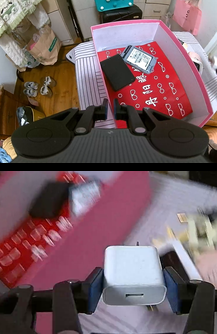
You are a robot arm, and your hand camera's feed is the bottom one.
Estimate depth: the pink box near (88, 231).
24.7 centimeters
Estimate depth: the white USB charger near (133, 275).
12.9 centimeters
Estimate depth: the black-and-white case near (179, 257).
26.6 centimeters
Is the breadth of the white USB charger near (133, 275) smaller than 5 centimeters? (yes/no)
yes
